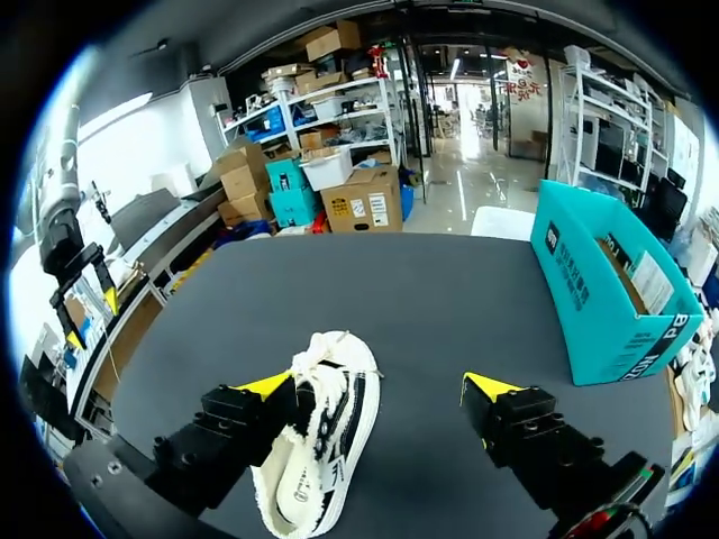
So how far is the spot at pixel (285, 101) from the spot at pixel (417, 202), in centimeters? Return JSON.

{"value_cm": 194.6}

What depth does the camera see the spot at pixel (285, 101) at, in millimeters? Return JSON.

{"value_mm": 1916}

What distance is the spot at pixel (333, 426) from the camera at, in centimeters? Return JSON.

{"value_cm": 18.5}

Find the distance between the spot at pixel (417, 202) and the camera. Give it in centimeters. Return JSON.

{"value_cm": 238.8}

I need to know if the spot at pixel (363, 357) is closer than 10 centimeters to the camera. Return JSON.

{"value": false}

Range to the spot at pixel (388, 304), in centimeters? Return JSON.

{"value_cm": 37.3}

